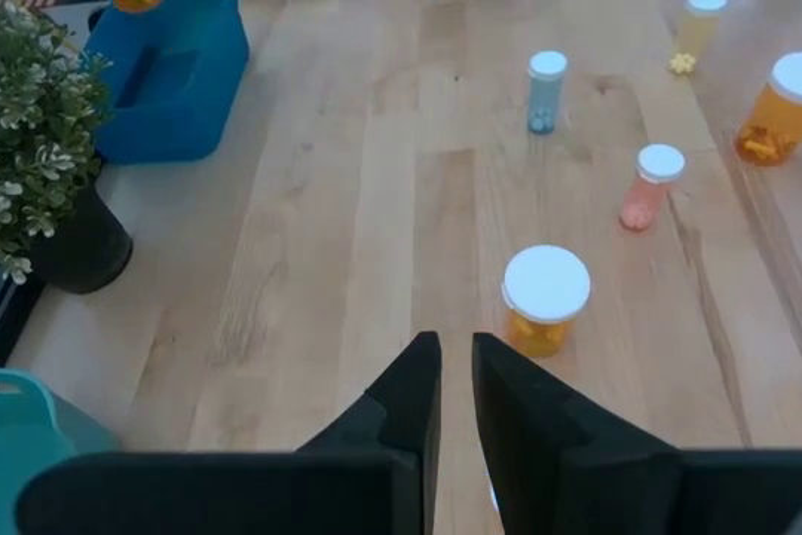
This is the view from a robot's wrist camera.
camera depth of the amber bottle at [544, 299] (centimeters): 25.0
hand lateral shift for the amber bottle at [544, 299] (centimeters; use signs: + is left): -5.7
